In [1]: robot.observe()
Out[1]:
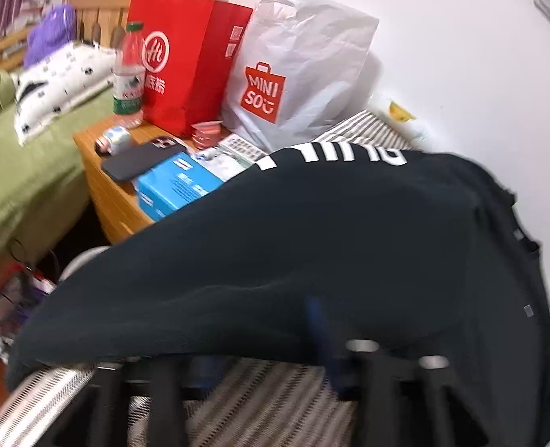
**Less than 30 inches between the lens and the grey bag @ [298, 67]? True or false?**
true

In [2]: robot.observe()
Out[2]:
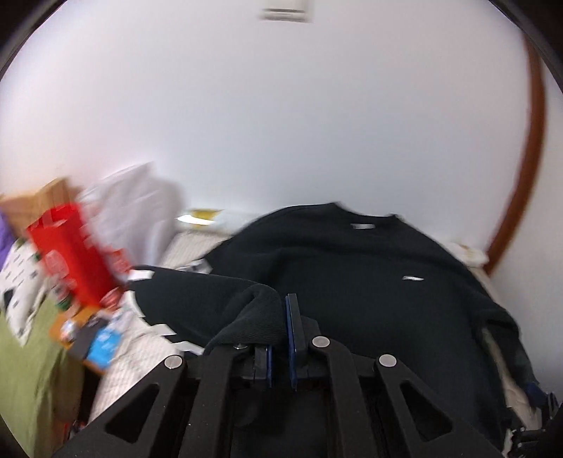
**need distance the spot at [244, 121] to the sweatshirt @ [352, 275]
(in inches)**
13.9

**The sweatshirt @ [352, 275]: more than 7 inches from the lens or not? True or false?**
true

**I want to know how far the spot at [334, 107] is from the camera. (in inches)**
13.3

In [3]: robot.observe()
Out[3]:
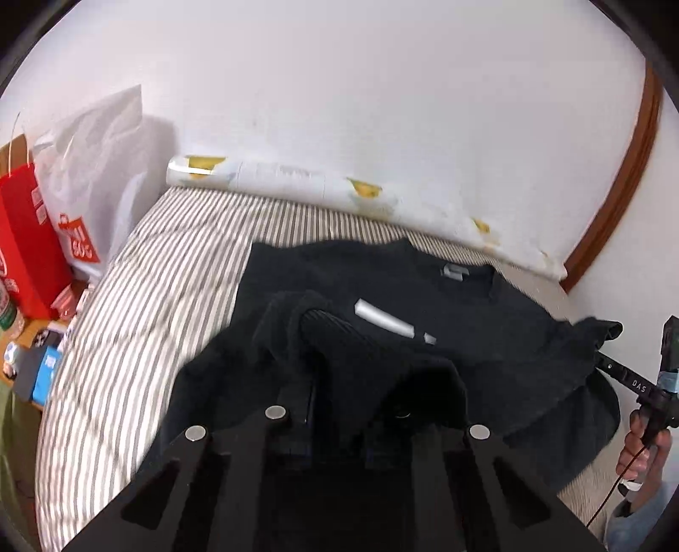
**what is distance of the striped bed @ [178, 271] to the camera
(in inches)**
8.6

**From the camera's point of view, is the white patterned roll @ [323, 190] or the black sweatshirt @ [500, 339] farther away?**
white patterned roll

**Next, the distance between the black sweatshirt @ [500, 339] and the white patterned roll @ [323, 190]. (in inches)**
11.9

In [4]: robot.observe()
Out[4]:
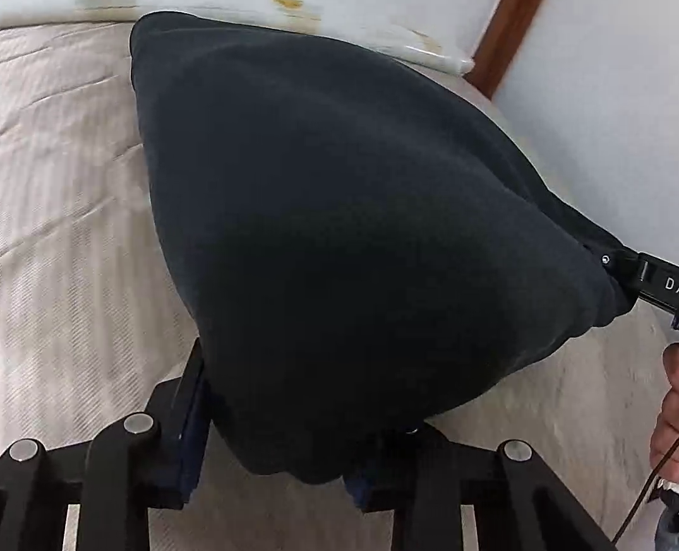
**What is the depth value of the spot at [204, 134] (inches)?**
4.5

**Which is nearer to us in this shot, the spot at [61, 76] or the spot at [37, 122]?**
spot at [37, 122]

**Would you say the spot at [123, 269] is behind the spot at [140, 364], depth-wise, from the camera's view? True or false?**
true

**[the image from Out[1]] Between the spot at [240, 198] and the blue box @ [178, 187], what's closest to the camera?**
spot at [240, 198]

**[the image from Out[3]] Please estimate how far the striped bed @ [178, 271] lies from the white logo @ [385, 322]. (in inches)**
7.9

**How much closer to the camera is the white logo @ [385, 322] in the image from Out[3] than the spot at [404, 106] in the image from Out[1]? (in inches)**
6.4

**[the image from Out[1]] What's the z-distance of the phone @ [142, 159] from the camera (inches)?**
13.3

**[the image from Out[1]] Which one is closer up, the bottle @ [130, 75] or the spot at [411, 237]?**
spot at [411, 237]

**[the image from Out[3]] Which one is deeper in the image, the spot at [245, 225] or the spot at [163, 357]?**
spot at [245, 225]

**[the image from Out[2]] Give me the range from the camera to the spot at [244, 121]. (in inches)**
14.2

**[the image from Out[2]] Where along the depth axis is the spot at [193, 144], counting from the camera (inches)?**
15.3

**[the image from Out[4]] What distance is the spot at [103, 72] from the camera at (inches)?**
9.8

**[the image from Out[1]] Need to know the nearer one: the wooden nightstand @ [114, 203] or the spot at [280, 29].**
spot at [280, 29]

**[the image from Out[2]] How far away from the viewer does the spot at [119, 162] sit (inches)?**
15.7

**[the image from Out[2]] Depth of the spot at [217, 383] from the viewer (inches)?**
2.2

